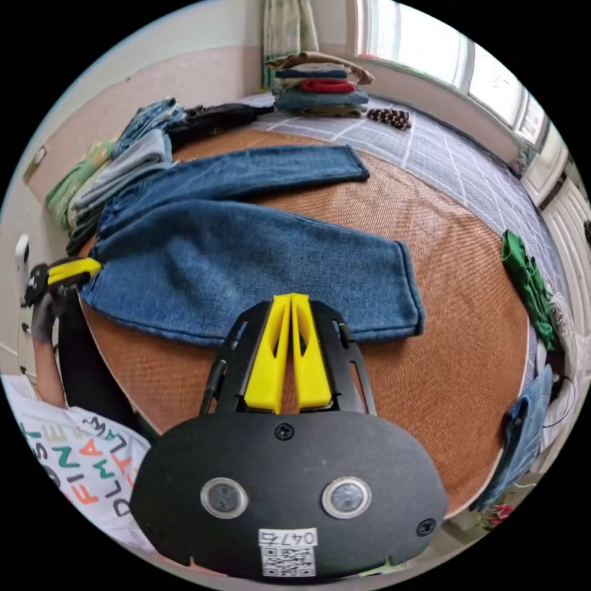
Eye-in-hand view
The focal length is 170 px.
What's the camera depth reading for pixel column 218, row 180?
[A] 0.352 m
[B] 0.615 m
[A] 0.352 m

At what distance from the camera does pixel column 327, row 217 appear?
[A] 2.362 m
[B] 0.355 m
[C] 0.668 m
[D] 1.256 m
[B] 0.355 m

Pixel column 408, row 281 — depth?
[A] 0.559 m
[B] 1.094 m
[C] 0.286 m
[C] 0.286 m

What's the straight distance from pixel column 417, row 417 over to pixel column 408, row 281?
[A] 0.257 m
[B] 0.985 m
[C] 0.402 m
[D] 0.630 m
[A] 0.257 m

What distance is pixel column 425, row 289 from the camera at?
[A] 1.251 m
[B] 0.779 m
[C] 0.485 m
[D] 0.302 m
[D] 0.302 m

